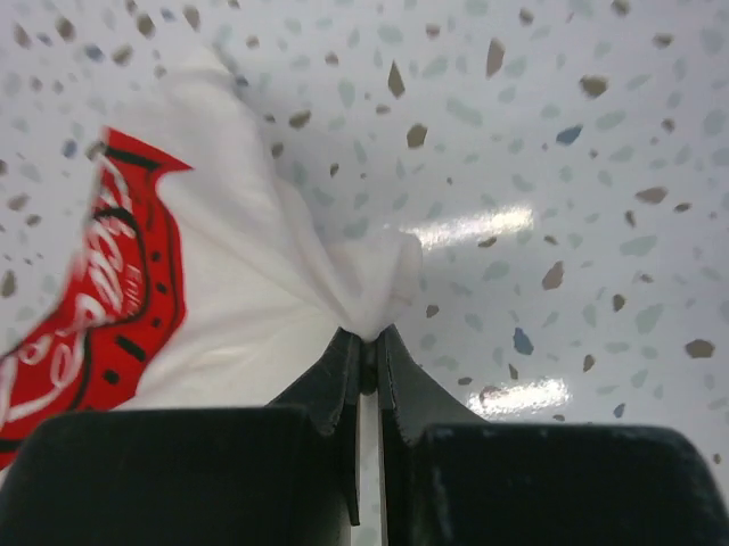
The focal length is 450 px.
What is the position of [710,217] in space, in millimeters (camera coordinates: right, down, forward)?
(238, -44, 312)

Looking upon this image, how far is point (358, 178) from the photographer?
340 millimetres

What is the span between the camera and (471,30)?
32.8 centimetres

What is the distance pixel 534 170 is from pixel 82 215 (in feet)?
1.185

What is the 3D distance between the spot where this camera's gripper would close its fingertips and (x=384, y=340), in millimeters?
25

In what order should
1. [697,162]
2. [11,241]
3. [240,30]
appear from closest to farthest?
1. [697,162]
2. [240,30]
3. [11,241]

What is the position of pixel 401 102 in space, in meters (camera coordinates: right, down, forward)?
(0.021, -0.133, 0.335)

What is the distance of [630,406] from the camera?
32.1 cm

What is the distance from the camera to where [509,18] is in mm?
325

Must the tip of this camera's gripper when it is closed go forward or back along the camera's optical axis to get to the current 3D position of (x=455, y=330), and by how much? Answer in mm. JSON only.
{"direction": "forward", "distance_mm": 185}

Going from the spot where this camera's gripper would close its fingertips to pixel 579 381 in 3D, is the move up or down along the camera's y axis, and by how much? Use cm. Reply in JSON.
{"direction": "down", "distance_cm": 5.6}

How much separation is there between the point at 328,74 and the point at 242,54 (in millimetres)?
72

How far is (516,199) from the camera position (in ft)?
1.073

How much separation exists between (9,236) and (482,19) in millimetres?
420

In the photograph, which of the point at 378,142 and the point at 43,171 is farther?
the point at 43,171

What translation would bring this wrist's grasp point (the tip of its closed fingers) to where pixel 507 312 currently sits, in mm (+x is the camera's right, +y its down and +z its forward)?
(100, 6, 181)

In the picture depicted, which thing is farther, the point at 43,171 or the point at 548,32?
the point at 43,171

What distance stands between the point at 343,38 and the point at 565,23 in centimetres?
16.3

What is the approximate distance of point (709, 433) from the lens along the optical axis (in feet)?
1.036

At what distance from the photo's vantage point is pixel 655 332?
1.045 feet

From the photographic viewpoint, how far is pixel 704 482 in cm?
3.1

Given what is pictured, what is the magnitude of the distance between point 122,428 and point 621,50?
1.269 feet

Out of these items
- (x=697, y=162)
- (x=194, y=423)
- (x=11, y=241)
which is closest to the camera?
(x=194, y=423)

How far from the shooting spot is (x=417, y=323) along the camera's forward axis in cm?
33.7

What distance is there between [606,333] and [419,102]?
0.218m

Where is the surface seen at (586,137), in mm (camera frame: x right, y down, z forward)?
(153, -103, 321)

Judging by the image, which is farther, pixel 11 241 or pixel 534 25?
pixel 11 241
